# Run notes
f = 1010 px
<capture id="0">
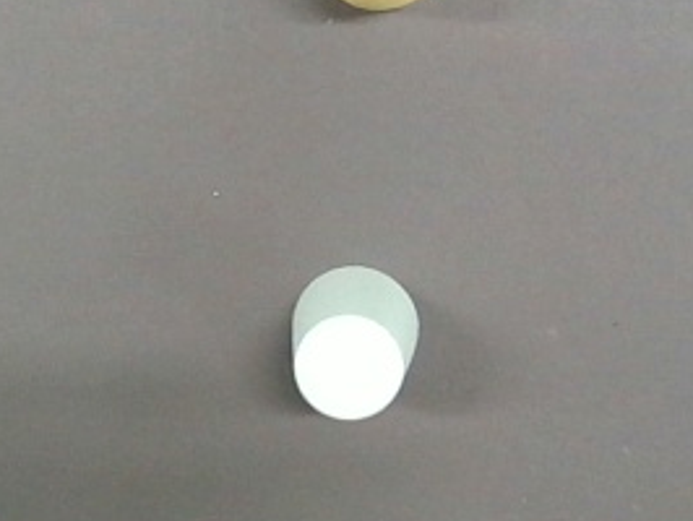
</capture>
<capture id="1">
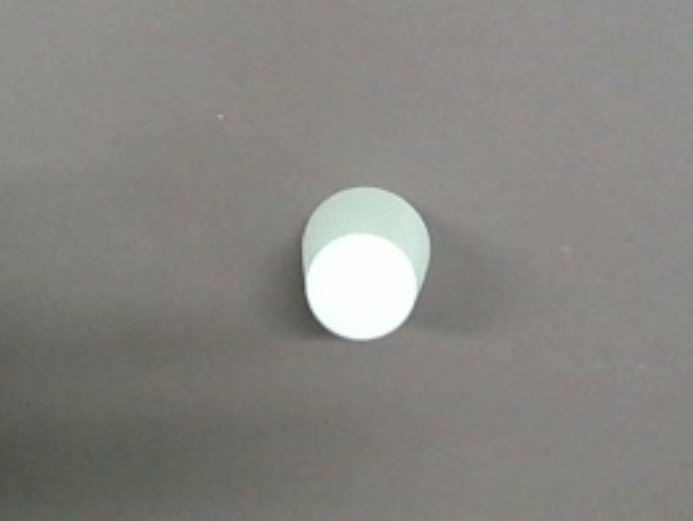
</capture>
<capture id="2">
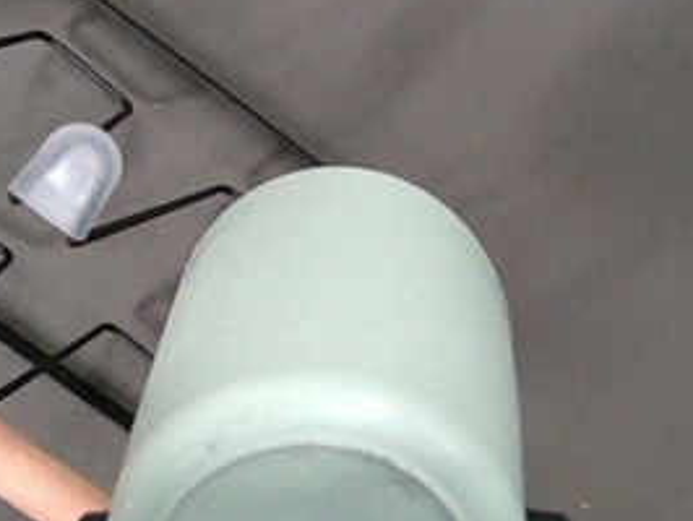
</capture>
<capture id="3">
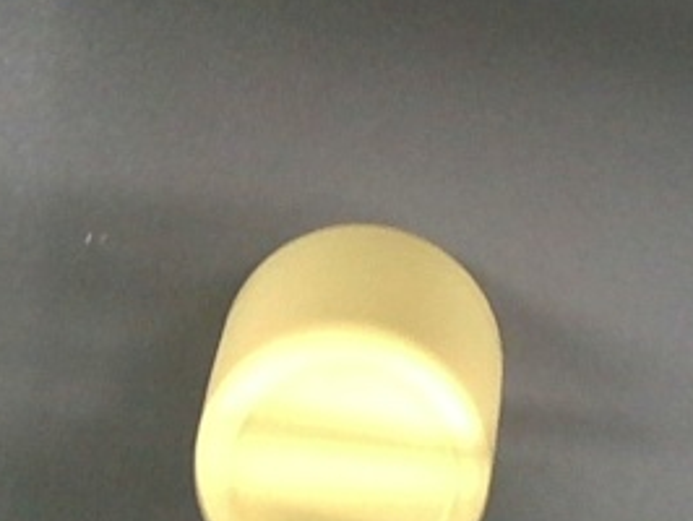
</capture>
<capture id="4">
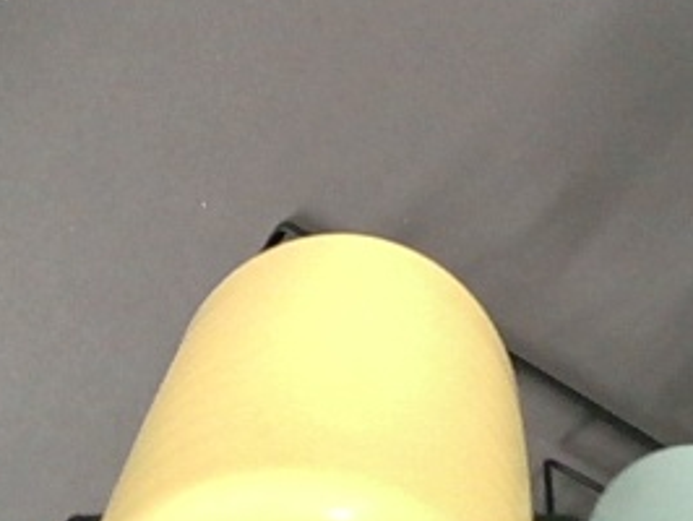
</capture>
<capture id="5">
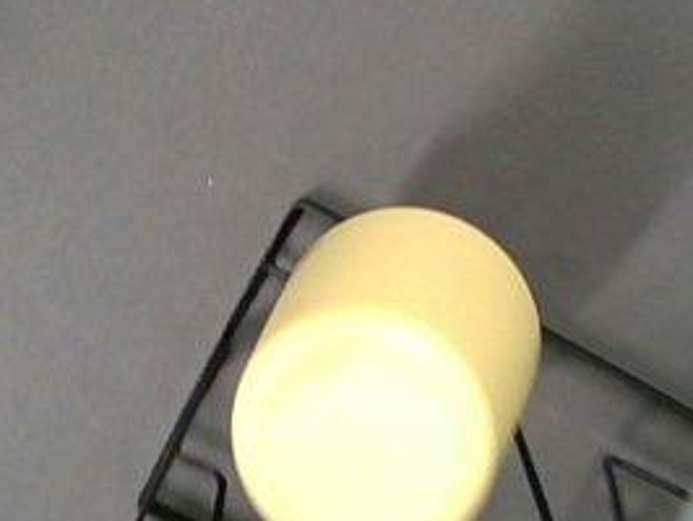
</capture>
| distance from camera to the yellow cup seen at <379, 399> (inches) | 8 |
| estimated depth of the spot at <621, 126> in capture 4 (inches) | 15 |
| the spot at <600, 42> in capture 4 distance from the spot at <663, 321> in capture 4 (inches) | 5 |
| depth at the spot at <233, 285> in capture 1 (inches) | 24 |
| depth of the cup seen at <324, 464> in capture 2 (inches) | 5 |
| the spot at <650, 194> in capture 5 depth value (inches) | 14 |
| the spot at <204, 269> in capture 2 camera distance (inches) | 7 |
